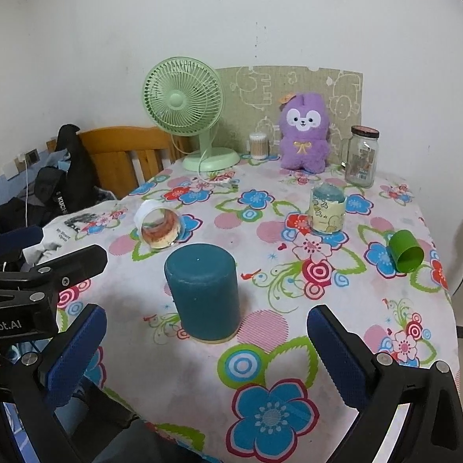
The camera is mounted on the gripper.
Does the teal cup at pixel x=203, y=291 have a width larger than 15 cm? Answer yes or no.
No
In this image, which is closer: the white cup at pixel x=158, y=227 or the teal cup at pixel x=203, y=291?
The teal cup
